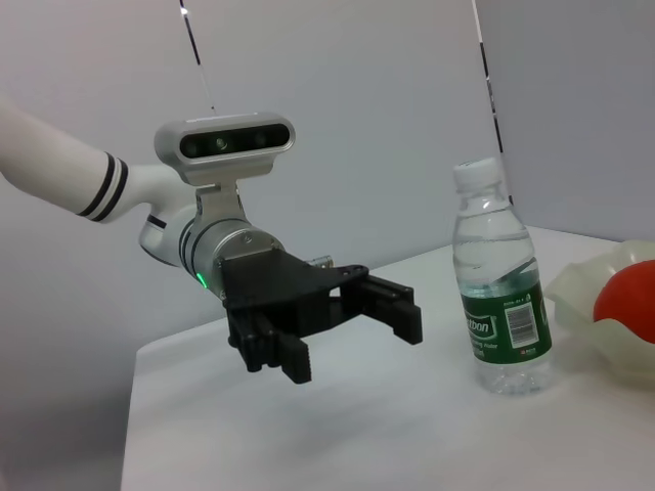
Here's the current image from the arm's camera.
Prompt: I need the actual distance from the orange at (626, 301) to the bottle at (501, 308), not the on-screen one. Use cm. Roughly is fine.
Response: My estimate is 10 cm.

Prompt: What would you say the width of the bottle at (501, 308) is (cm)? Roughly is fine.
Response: Around 6 cm across.

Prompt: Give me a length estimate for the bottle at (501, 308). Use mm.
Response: close to 177 mm

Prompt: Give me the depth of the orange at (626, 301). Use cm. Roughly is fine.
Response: I'd say 47 cm.

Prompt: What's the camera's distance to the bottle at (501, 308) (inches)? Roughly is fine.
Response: I'd say 18 in.

